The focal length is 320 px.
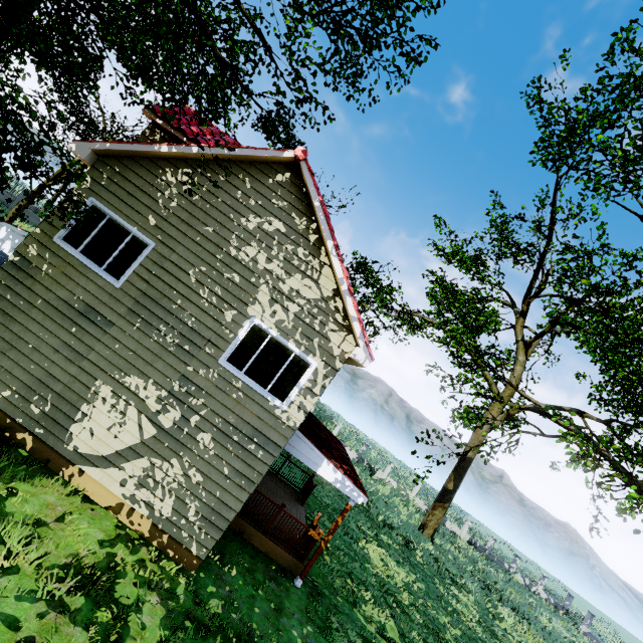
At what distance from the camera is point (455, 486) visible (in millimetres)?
23500

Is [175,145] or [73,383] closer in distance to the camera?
[73,383]

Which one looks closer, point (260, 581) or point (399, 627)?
point (260, 581)

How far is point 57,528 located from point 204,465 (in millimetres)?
2758

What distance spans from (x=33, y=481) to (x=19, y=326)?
3538mm

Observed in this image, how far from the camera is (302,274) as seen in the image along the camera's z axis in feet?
26.7

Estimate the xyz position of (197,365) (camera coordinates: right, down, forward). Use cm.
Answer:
(-299, 105, 775)

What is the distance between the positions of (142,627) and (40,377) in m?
5.61

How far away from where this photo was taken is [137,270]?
7.88 meters

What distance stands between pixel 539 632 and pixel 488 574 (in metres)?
4.96

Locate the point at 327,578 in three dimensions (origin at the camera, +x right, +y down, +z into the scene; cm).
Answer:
(18, 836, 1048)

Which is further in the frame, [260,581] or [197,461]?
[260,581]

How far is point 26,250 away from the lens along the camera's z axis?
776 cm

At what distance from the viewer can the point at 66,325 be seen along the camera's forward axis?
764 centimetres

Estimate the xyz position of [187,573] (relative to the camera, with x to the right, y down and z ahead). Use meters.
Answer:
(-3.01, 5.66, 7.23)

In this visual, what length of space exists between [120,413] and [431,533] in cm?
2402

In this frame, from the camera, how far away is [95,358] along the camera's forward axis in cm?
761

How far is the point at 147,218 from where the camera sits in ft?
26.4

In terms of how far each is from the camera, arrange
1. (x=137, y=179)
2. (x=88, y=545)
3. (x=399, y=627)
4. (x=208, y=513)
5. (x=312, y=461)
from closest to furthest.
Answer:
(x=88, y=545) → (x=208, y=513) → (x=137, y=179) → (x=312, y=461) → (x=399, y=627)

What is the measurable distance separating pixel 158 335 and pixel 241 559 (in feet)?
21.1

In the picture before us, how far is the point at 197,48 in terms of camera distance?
6418mm

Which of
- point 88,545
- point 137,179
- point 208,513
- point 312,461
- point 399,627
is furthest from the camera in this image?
point 399,627

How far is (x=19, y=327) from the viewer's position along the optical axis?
7574 millimetres
